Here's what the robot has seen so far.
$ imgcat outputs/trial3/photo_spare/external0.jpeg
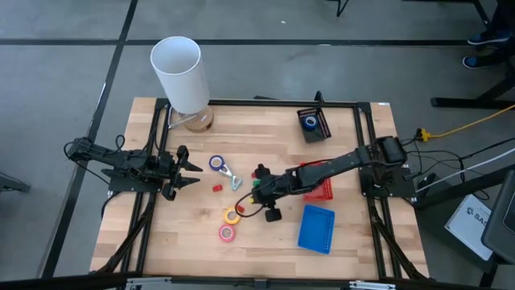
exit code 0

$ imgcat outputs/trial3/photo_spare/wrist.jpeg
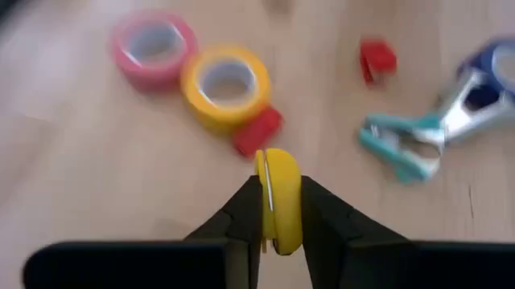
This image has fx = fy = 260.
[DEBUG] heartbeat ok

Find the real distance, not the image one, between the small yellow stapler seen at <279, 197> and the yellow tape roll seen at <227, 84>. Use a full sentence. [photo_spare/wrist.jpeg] The yellow tape roll seen at <227, 84> lies at a distance from the small yellow stapler seen at <279, 197> of about 138 mm.
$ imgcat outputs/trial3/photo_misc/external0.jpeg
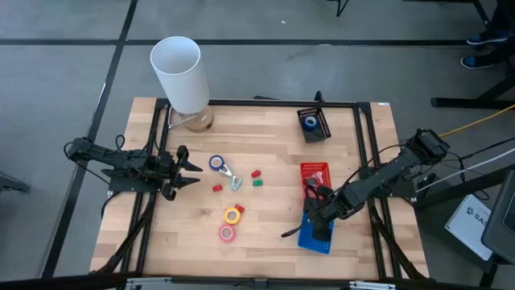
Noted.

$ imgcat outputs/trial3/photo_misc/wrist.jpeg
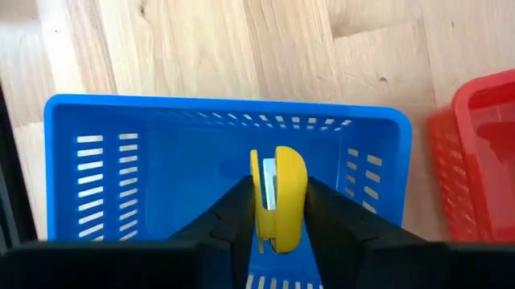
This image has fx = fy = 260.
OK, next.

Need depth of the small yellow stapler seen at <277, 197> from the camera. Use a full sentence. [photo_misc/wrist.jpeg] Measured from the camera, the small yellow stapler seen at <277, 197> is 95 mm away.
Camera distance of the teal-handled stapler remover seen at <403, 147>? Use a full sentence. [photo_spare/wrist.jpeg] The estimated depth of the teal-handled stapler remover seen at <403, 147> from the camera is 184 mm.
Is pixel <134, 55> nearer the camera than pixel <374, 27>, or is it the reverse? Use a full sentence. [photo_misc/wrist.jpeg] Of pixel <374, 27> and pixel <134, 55>, the one nearer the lens is pixel <374, 27>.
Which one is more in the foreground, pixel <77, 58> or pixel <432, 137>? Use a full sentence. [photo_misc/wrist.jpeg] Depth-wise, of pixel <77, 58> and pixel <432, 137>, the nearer is pixel <432, 137>.
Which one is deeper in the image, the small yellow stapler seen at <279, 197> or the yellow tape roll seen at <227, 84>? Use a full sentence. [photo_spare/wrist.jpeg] Comparing the yellow tape roll seen at <227, 84> with the small yellow stapler seen at <279, 197>, the object at greater depth is the yellow tape roll.
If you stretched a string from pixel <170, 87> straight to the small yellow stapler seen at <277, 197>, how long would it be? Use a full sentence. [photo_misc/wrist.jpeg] The 3D distance between pixel <170, 87> and the small yellow stapler seen at <277, 197> comes to 107 mm.
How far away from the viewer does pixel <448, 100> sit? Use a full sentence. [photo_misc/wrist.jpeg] The distance between the camera and pixel <448, 100> comes out to 137 mm.
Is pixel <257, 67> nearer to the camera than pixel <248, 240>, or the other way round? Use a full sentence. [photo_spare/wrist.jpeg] The nearer to the camera, of pixel <248, 240> and pixel <257, 67>, is pixel <248, 240>.
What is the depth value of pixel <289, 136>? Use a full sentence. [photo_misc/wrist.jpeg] Measured from the camera, pixel <289, 136> is 153 mm away.
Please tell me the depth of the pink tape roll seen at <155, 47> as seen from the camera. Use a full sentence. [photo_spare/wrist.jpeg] The z-distance from the camera to the pink tape roll seen at <155, 47> is 208 mm.
